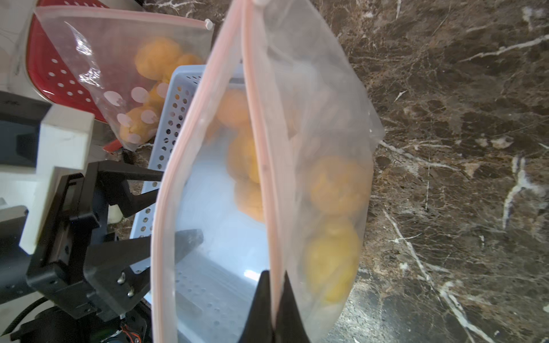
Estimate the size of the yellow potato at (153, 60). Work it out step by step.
Actual size ≈ 8.2 cm
Opposite edges: (142, 75), (170, 39)
Size in the image = √((170 − 142)² + (75 − 39)²) = 46 px
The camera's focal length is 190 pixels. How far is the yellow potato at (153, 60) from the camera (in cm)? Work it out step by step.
Distance from the camera = focal length × actual size ÷ size in the image = 190 × 8.2 ÷ 46 = 33.9 cm
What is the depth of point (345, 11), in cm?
29.7
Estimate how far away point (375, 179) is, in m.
0.249
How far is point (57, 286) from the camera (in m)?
0.125
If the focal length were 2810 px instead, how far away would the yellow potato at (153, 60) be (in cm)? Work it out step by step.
Distance from the camera = focal length × actual size ÷ size in the image = 2810 × 8.2 ÷ 46 = 500.9 cm
